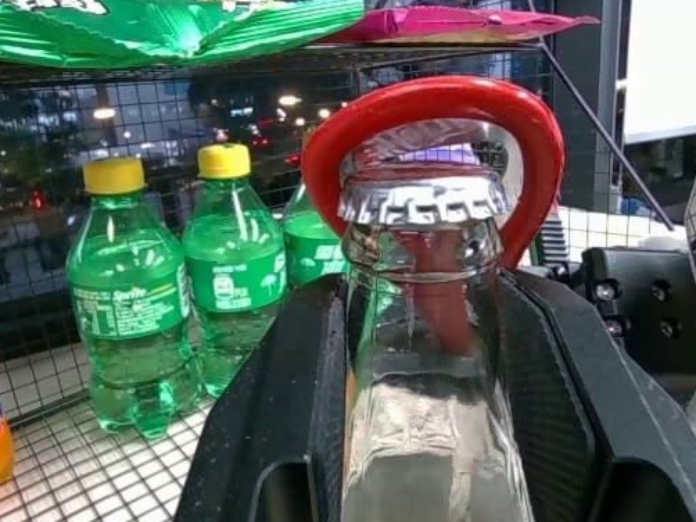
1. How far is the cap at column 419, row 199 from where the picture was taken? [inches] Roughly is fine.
Around 4 in
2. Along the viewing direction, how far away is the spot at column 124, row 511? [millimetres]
Around 276 mm
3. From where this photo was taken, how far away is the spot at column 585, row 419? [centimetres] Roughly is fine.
Around 6 cm
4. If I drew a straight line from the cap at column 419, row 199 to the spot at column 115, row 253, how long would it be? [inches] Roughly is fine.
Around 10 in
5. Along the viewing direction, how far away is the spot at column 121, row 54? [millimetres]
Around 165 mm
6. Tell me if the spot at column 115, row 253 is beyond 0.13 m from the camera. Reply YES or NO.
YES
